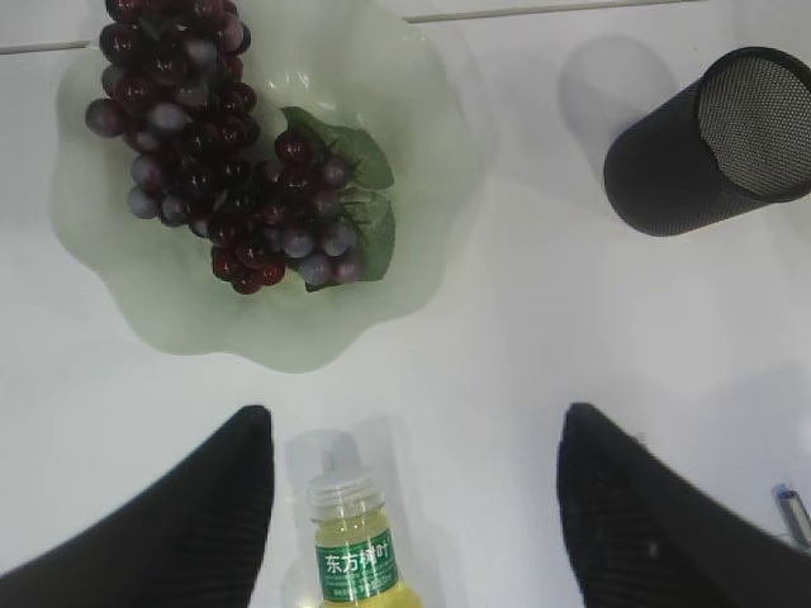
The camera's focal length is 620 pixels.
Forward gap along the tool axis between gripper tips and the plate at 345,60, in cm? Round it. The plate at 345,60: 29 centimetres.
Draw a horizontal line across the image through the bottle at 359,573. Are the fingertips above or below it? In the image, the fingertips are above the bottle at 359,573.
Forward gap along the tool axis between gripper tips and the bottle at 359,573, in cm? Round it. The bottle at 359,573: 14 centimetres.
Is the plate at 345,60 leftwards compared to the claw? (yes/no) yes
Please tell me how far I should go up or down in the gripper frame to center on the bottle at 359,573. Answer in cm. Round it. It's 18 centimetres down in the gripper's frame.
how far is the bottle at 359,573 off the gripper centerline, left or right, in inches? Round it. It's 1 inch left.
